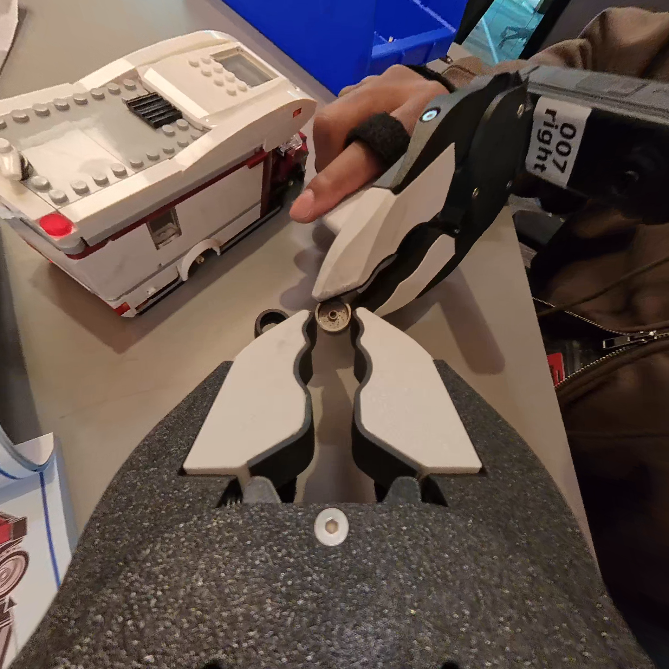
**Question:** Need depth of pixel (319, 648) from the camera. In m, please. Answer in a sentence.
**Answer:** In this image, the depth of pixel (319, 648) is roughly 0.04 metres.

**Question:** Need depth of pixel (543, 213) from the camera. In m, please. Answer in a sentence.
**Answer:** In this image, the depth of pixel (543, 213) is roughly 0.47 metres.

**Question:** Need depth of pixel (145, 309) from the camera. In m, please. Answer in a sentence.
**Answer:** In this image, the depth of pixel (145, 309) is roughly 0.17 metres.

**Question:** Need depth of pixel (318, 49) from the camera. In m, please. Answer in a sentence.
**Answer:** In this image, the depth of pixel (318, 49) is roughly 0.30 metres.

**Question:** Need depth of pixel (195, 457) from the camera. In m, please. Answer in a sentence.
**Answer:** In this image, the depth of pixel (195, 457) is roughly 0.06 metres.

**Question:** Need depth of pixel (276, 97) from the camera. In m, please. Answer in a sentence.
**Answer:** In this image, the depth of pixel (276, 97) is roughly 0.16 metres.

